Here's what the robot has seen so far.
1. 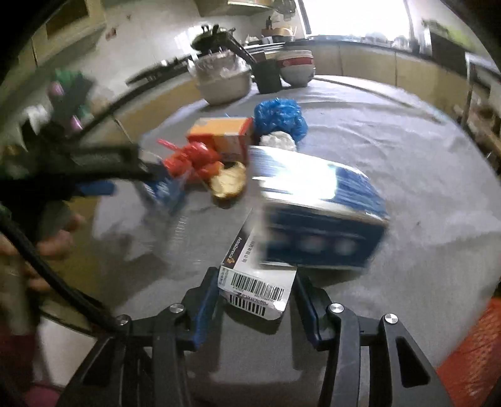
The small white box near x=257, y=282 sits 102 millimetres from the camera.
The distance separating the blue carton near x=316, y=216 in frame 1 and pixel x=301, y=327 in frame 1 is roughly 76 millimetres.
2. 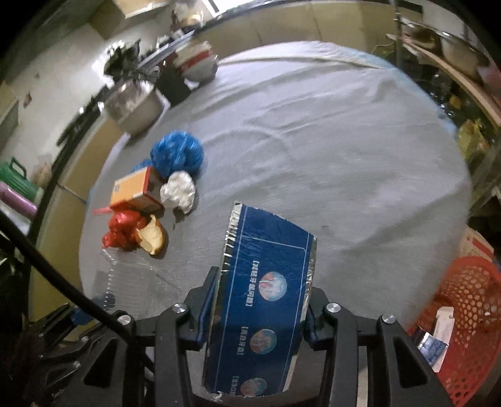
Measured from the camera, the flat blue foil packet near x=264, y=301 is 81 millimetres away.
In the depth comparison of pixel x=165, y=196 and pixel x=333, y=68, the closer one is pixel x=165, y=196.
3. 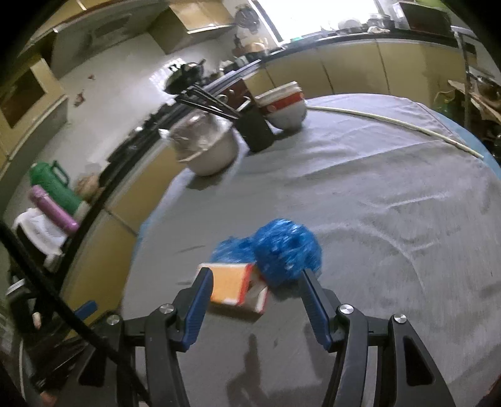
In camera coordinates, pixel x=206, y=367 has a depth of 189 millimetres.
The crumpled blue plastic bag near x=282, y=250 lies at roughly 181 millimetres from the camera.
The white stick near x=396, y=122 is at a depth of 283 millimetres.
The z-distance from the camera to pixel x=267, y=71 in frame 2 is 320 millimetres.
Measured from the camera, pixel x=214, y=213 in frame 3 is 376 millimetres away.
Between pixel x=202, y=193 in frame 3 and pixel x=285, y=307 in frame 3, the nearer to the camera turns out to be pixel x=285, y=307 in frame 3.
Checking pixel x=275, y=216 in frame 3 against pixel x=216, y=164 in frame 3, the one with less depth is pixel x=275, y=216 in frame 3.
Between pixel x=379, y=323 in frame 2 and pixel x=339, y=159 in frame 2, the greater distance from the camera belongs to pixel x=339, y=159 in frame 2.
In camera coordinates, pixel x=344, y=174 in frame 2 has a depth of 165 millimetres.
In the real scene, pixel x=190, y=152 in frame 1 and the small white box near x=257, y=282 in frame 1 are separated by 174 millimetres, point to point.
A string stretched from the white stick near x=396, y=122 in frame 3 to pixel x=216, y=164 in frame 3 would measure 428 millimetres.
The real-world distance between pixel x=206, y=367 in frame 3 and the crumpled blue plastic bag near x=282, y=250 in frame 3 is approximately 183 millimetres.
